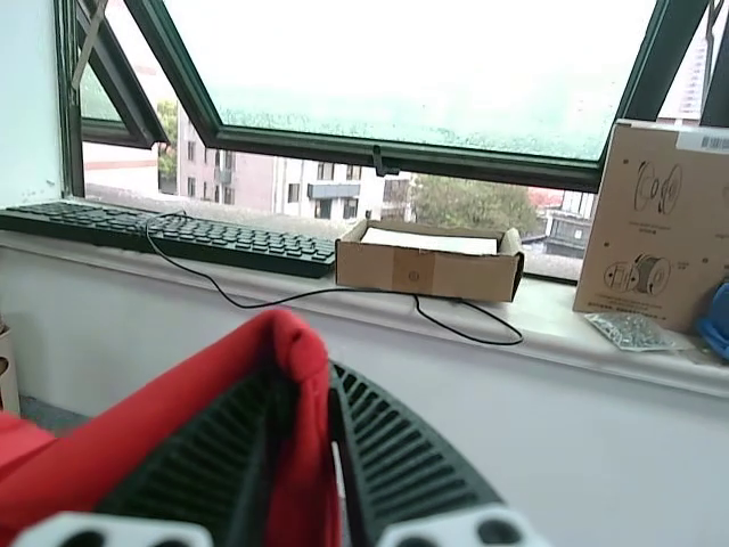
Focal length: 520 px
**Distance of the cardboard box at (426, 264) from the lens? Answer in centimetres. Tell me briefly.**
Looks like 49cm.

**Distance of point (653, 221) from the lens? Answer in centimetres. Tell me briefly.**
Looks like 53cm.

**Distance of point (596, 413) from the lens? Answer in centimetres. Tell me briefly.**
Looks like 51cm.

